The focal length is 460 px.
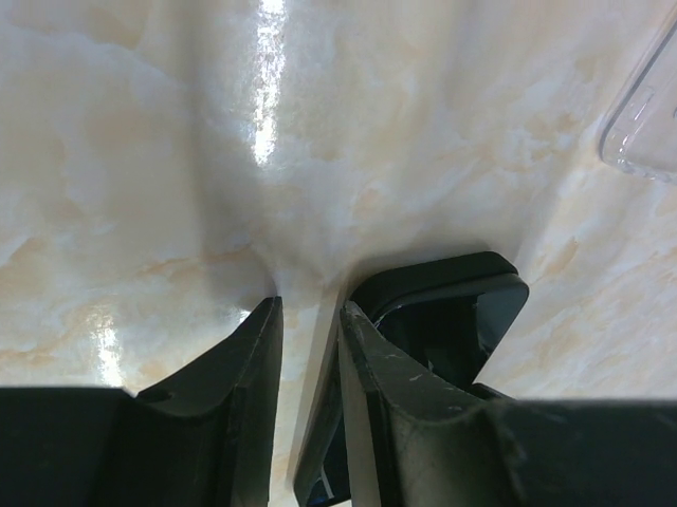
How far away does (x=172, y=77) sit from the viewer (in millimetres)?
97

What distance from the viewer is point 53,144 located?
93 millimetres

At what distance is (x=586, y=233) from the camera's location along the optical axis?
212 millimetres

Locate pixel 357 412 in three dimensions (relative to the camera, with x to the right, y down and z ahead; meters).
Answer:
(0.004, 0.032, 0.093)

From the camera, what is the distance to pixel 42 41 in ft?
0.270

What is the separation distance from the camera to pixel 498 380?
0.263 m

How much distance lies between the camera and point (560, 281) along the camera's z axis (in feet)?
0.745

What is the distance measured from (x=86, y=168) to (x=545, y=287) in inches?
7.95

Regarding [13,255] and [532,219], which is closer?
[13,255]

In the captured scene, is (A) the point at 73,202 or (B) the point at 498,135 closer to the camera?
(A) the point at 73,202

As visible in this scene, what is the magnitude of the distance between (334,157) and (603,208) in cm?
14.1

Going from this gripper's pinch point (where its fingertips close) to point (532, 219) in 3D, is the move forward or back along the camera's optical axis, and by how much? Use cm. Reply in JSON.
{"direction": "forward", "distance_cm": 3.8}

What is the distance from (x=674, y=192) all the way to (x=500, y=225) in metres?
0.109

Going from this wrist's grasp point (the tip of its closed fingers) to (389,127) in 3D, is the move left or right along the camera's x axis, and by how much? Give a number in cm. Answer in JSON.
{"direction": "right", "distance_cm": 2.5}

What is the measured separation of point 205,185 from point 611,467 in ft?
0.339

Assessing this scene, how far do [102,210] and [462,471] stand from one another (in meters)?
0.098

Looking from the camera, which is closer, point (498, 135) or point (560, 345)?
point (498, 135)

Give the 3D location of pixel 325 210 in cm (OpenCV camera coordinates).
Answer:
(-0.4, -1.3, 13.7)

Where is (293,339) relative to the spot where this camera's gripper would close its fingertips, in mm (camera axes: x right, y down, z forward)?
(-6, 12, 16)

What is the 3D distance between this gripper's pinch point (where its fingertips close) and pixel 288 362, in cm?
3.2

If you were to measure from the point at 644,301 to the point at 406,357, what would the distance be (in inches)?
10.13

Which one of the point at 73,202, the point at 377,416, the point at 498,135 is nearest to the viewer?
the point at 377,416

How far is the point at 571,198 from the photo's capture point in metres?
0.190

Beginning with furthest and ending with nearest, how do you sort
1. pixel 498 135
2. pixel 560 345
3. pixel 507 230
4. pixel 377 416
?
pixel 560 345, pixel 507 230, pixel 498 135, pixel 377 416

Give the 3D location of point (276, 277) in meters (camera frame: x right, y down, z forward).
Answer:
(-0.020, 0.008, 0.144)

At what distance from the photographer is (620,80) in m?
0.162

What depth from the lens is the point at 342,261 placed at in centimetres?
15.2
